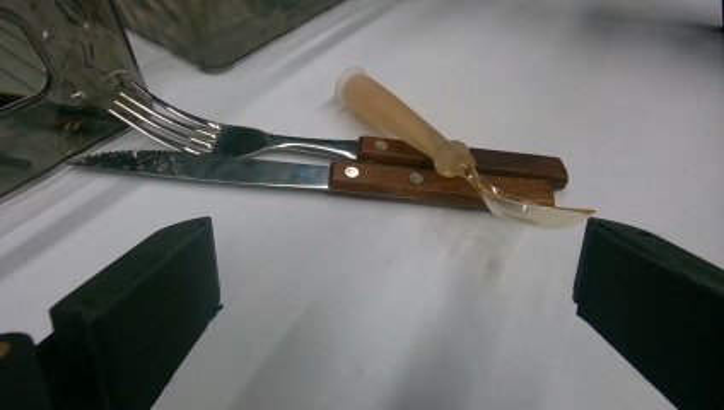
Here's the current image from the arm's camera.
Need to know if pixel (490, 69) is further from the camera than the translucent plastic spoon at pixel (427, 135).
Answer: yes
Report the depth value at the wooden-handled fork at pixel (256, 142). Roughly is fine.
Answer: Estimated at 17 cm.
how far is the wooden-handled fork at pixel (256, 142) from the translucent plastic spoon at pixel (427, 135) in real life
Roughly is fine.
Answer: Somewhere around 8 cm.
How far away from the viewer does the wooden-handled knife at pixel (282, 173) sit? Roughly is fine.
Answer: About 16 cm.
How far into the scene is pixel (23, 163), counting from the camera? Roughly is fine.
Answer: Roughly 14 cm.
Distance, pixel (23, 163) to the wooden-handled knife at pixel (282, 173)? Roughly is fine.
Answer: Roughly 10 cm in a straight line.
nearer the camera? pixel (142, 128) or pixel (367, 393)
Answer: Closer: pixel (367, 393)
